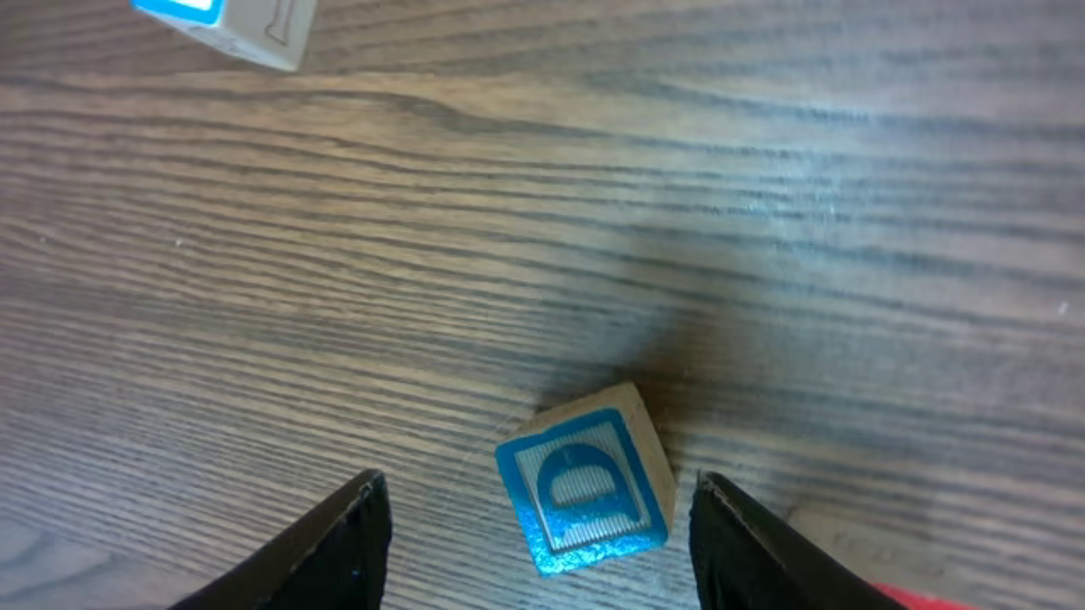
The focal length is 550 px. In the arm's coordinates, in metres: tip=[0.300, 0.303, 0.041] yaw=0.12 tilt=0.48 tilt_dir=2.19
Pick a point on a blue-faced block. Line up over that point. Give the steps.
Blue-faced block: at (582, 463)
Spot straight below the gripper: (557, 474)
Offset right in the picture ≈ 0.004 m
Offset up in the picture ≈ 0.002 m
Picture right, in the arm's axes = (cos(yaw), sin(yaw)) = (cos(0.12), sin(0.12)) = (0.993, 0.120)
Picture up, in the arm's axes = (-sin(yaw), cos(yaw)) = (-0.120, 0.993)
Move = offset right × picture right + offset up × picture up = 0.004 × (0.993, 0.120) + 0.002 × (-0.120, 0.993) = (0.004, 0.002) m
New position = tip + move = (0.300, 0.303) + (0.004, 0.002) = (0.304, 0.305) m
Length of the move = √(0.004² + 0.002²) = 0.004 m
Lined up before moving (within 0.02 m)? 0.004 < 0.02, so yes
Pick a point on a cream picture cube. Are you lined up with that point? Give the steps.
Cream picture cube: at (255, 27)
Spot straight below the gripper: (557, 474)
Offset right in the picture ≈ -0.088 m
Offset up in the picture ≈ 0.108 m
Picture right, in the arm's axes = (cos(yaw), sin(yaw)) = (cos(0.12), sin(0.12)) = (0.993, 0.120)
Picture up, in the arm's axes = (-sin(yaw), cos(yaw)) = (-0.120, 0.993)
Move = offset right × picture right + offset up × picture up = -0.088 × (0.993, 0.120) + 0.108 × (-0.120, 0.993) = (-0.100, 0.097) m
New position = tip + move = (0.300, 0.303) + (-0.100, 0.097) = (0.200, 0.400) m
Length of the move = √((-0.100)² + 0.097²) = 0.139 m
Lined up (within 0.02 m)? 0.139 ≥ 0.02, so no
